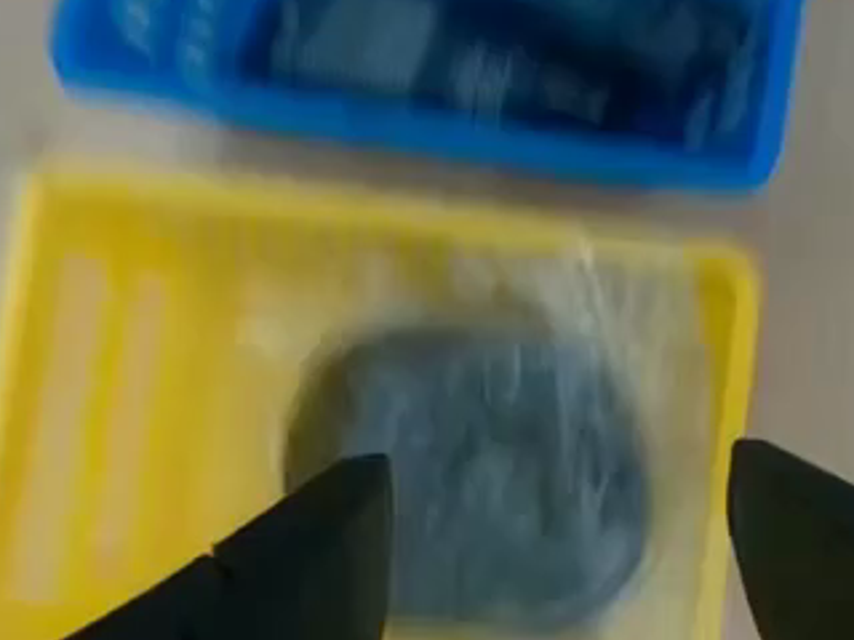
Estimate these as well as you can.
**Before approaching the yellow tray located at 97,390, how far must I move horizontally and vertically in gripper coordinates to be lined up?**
99 mm to the left / 29 mm down.

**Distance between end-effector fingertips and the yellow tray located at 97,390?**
134 mm.

